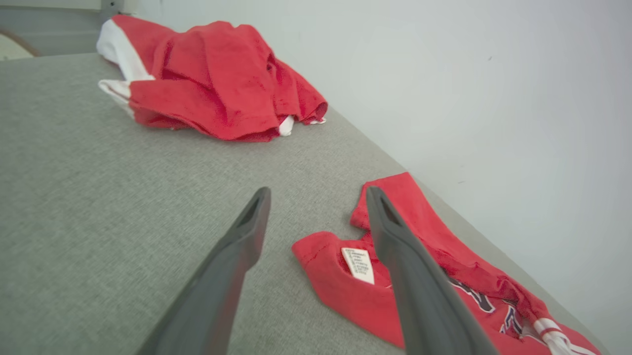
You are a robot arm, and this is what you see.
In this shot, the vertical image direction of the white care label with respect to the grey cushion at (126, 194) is down.
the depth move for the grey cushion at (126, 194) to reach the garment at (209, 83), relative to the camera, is farther
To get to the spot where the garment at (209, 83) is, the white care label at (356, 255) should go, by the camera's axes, 133 millimeters left, 153 millimeters up and 43 millimeters forward.
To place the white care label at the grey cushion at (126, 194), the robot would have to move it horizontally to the left in the image.
